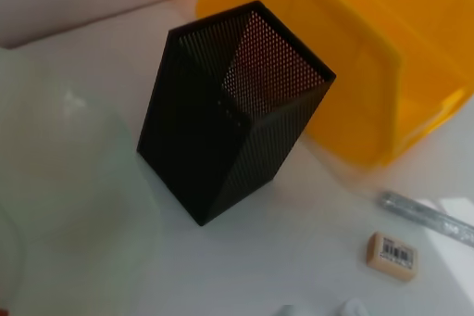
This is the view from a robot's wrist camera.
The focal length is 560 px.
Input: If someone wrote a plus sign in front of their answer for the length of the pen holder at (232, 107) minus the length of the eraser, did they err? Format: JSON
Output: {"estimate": "no"}
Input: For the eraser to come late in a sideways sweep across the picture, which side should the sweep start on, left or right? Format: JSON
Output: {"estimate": "left"}
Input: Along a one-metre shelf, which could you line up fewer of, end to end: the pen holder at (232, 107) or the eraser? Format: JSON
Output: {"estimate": "the pen holder"}
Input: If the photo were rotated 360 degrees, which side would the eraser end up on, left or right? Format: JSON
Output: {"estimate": "right"}
